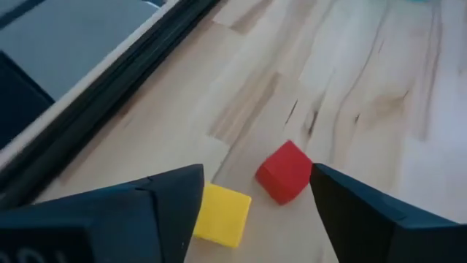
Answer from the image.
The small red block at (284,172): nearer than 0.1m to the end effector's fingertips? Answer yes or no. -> Yes
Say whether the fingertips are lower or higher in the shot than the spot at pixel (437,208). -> Higher
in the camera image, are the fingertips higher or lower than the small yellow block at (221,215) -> Higher
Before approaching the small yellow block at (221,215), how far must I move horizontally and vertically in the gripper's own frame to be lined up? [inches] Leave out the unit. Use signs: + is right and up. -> -0.7, -1.2
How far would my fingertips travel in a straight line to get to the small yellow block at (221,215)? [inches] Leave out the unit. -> 1.4
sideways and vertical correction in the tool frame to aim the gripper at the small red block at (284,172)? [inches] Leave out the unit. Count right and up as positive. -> 0.9, -0.8
